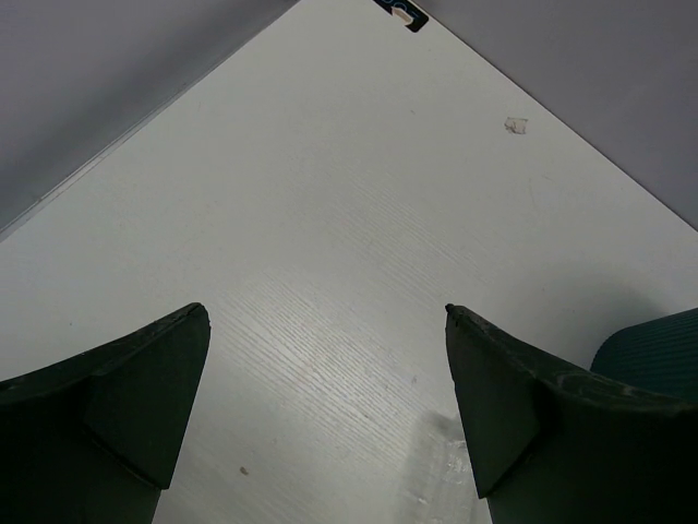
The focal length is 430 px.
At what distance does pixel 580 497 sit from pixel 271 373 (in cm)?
28.9

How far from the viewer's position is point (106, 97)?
1.215ft

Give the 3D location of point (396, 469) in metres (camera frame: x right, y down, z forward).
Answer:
(0.044, 0.161, 0.337)

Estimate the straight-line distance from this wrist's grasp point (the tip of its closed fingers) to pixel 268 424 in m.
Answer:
0.21

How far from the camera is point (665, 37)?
38.0cm

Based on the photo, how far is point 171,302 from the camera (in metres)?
0.34

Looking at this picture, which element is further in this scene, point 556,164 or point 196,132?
point 556,164

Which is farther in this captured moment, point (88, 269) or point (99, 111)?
point (99, 111)

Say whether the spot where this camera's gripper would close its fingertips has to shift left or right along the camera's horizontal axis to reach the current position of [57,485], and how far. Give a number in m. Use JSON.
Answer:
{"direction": "left", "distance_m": 0.043}

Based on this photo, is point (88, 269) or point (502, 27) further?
point (502, 27)

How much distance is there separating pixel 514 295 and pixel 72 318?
378mm

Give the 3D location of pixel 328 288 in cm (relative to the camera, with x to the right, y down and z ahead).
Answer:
(-1.0, 1.9, 36.9)

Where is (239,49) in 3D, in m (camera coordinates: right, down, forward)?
(-0.100, -0.214, 0.421)

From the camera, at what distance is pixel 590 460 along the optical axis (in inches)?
2.43

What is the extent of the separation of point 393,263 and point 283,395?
5.89 inches

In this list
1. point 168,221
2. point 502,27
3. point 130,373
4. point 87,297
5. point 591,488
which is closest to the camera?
point 591,488

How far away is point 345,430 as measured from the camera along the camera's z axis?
0.34 meters

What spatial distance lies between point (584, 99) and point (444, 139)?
0.541 feet

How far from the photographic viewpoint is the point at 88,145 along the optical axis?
37.0 centimetres

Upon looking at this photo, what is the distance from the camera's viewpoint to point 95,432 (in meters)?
0.08

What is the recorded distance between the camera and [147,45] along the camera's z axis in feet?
1.23

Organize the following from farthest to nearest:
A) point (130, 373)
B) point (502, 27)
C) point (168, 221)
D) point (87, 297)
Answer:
point (502, 27) → point (168, 221) → point (87, 297) → point (130, 373)

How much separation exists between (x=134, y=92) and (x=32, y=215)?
14.2cm

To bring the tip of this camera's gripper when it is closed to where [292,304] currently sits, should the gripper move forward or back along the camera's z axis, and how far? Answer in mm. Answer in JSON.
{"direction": "forward", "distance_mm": 208}

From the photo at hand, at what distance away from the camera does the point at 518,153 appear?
46.3 centimetres

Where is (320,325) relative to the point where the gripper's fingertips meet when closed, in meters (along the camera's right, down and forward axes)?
(-0.012, 0.033, 0.208)

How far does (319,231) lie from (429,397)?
171mm
